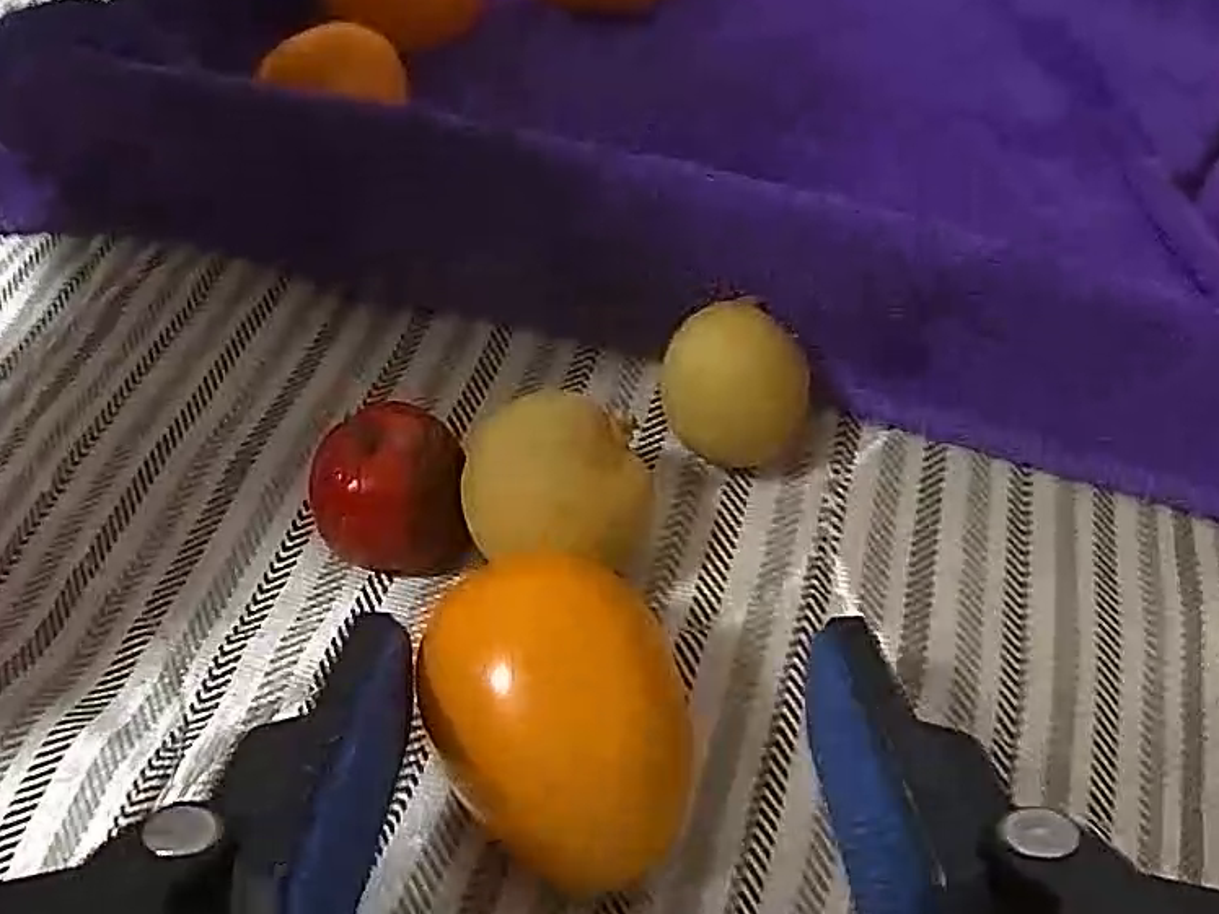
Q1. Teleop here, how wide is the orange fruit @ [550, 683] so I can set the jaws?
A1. 1.1 in

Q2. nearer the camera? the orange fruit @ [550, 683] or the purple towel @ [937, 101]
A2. the orange fruit

